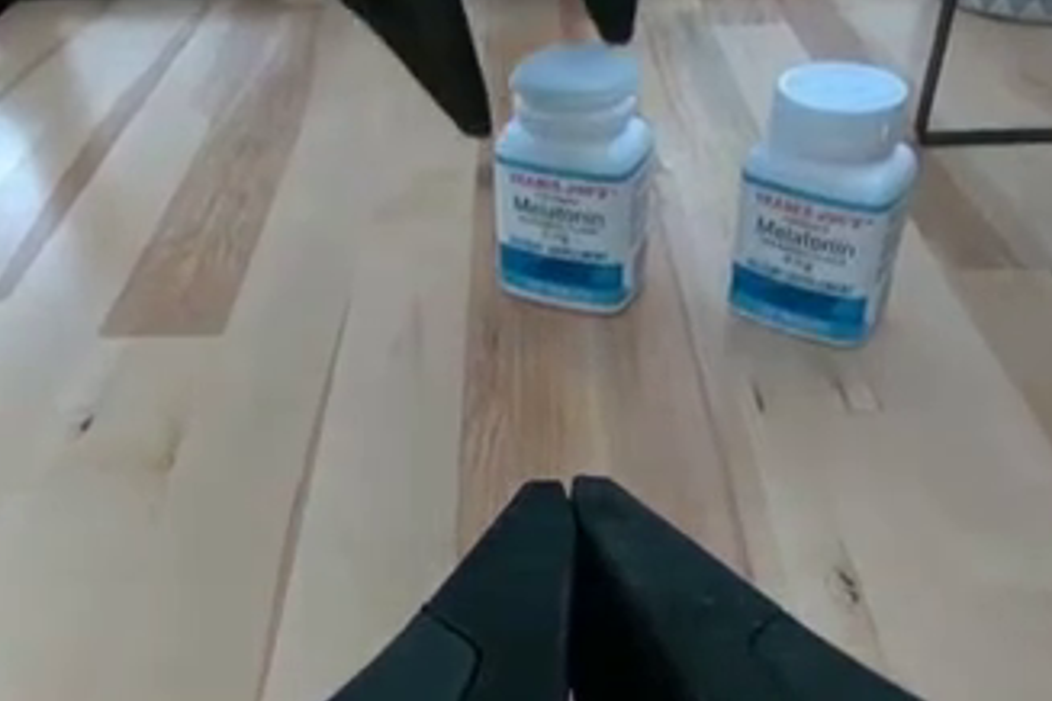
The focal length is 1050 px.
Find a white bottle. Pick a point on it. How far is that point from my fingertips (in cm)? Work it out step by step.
Where the fingertips would meet: pixel (585, 533), depth ≈ 10.9 cm
White bottle: pixel (831, 162), depth ≈ 31.7 cm
Ahead = object depth - fingertip depth = 31.7 - 10.9 = 20.8 cm
Right of the fingertips ≈ 9.5 cm
Down from the fingertips ≈ -7.7 cm
Straight-line distance = √(ahead² + right² + down²) = √(20.8² + 9.5² + (-7.7)²) = 24.1 cm
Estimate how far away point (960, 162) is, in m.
0.45
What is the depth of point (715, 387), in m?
0.34
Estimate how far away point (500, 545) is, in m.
0.09
